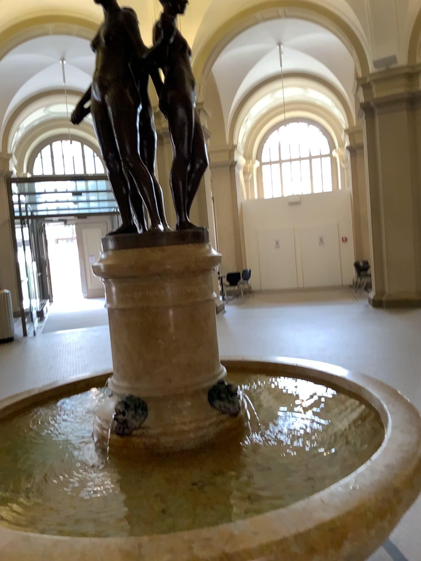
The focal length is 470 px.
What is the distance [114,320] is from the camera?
1.79 meters

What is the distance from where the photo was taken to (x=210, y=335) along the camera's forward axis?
74.2 inches

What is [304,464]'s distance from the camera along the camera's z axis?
1.69 metres

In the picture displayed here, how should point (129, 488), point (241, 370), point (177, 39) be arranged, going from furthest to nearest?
1. point (241, 370)
2. point (177, 39)
3. point (129, 488)

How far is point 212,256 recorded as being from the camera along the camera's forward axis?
1870 millimetres

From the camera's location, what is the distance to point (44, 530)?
122 cm

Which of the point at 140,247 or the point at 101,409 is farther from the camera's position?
the point at 101,409

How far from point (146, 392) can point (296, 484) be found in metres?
0.62

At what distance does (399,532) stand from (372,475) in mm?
1192

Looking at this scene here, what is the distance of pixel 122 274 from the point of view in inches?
67.5

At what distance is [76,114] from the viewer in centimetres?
198

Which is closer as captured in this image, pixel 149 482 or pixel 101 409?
pixel 149 482

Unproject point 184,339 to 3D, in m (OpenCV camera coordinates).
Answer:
(-0.10, 0.23, 1.77)

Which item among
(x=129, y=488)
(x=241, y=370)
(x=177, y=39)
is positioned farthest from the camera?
(x=241, y=370)

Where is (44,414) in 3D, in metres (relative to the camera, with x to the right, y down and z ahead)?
(-0.82, 0.66, 2.27)

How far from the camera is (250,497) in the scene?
1.54 metres

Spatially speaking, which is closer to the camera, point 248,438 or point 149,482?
point 149,482

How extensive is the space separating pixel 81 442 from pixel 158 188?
1.04 m

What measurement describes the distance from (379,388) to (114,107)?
5.15 feet

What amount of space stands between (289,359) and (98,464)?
4.26 ft

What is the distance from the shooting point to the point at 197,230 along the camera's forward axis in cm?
185

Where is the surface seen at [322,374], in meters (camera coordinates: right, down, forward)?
(0.57, 0.50, 2.41)

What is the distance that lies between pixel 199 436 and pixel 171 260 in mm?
647
